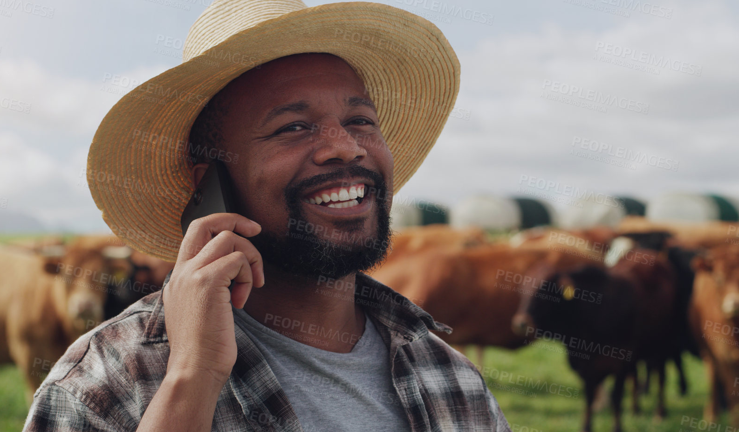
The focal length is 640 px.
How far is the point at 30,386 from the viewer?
6675 mm

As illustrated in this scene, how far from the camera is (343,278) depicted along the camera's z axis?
6.72ft

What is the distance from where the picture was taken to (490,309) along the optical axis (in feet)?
28.5

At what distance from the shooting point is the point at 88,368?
154 cm

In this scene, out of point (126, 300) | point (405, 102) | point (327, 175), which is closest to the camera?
point (327, 175)

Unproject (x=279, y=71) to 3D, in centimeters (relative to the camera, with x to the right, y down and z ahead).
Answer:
(-29, -47, 207)

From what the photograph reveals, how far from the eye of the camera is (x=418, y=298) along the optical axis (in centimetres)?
846

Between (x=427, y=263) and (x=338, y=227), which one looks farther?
(x=427, y=263)

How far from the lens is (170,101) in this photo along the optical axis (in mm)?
2163

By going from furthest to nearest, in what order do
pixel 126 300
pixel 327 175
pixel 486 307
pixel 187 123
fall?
pixel 486 307
pixel 126 300
pixel 187 123
pixel 327 175

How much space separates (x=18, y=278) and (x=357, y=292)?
263 inches

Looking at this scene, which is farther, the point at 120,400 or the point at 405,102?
the point at 405,102

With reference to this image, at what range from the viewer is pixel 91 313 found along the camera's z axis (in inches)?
244

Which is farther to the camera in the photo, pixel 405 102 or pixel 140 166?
pixel 405 102

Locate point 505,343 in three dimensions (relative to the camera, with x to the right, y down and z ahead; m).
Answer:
(1.89, 1.77, 8.81)

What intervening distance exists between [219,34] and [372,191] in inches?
29.0

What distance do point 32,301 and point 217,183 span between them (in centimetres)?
602

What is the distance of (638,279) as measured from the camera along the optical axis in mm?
7910

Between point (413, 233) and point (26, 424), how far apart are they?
31.9 feet

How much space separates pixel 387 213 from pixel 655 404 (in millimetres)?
8358

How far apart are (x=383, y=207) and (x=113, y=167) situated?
101cm

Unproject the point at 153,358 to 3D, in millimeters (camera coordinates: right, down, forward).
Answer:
(-543, 357, 1593)

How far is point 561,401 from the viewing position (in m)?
8.70
